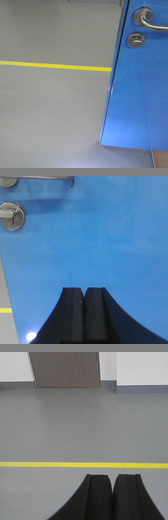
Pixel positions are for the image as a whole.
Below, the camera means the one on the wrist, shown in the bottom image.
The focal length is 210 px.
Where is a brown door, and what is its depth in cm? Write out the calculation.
Pixel: (64, 364)
Opposite edges: (31, 365), (99, 365)
Apparent span = 99 − 31 = 68 px
Real span ≈ 90.5 cm
Distance from the camera = focal length × real span / apparent span = 210 × 90.5 / 68 = 279.5 cm
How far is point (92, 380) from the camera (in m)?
2.875
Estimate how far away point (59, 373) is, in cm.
286.9
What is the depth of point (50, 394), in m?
2.776
